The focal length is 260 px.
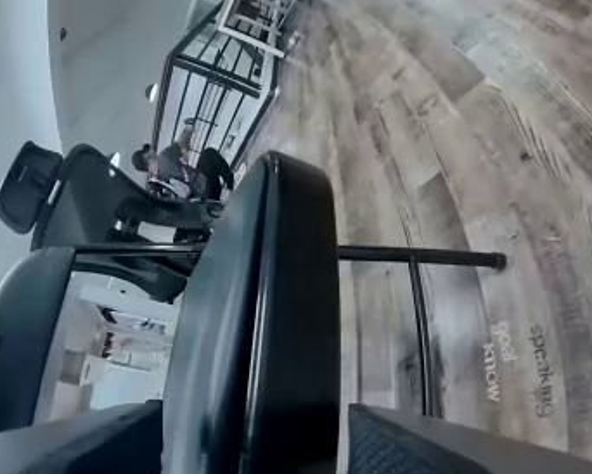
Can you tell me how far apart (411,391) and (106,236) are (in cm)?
111.6

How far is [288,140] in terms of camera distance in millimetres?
1514

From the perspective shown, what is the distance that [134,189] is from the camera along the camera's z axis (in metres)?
1.016

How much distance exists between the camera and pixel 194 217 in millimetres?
1158

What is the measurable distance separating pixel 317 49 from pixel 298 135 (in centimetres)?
73.1

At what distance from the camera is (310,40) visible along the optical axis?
1.789 metres

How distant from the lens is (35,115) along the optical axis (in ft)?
6.759

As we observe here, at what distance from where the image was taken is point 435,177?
558mm

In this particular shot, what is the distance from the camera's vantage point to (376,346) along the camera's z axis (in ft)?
1.775

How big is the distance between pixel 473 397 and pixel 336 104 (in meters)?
1.103

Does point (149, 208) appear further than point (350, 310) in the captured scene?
Yes

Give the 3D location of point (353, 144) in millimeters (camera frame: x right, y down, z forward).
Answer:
(198, -312, 889)

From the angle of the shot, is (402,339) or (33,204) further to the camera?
(33,204)

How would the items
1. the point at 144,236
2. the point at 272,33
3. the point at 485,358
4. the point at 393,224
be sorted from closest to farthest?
the point at 485,358, the point at 393,224, the point at 144,236, the point at 272,33

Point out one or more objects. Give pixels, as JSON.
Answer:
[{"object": "seat", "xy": [244, 422]}]

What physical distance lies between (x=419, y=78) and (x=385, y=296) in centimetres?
60.1

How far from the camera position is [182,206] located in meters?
1.153

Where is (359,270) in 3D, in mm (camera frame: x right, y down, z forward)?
(164, 84, 677)
